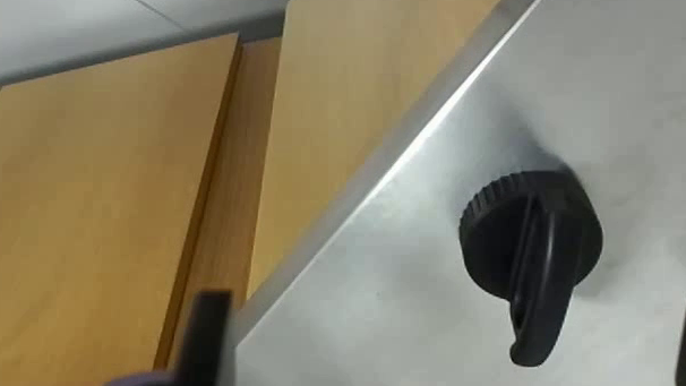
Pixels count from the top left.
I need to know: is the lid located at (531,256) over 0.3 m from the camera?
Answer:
yes
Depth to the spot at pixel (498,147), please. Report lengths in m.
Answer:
approx. 0.416 m
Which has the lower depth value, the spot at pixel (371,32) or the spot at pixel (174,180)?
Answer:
the spot at pixel (371,32)
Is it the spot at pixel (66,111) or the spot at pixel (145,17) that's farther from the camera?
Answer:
the spot at pixel (145,17)
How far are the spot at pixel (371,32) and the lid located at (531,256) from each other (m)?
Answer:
approx. 0.343 m
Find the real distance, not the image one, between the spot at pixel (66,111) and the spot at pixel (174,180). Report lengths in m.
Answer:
approx. 0.326 m
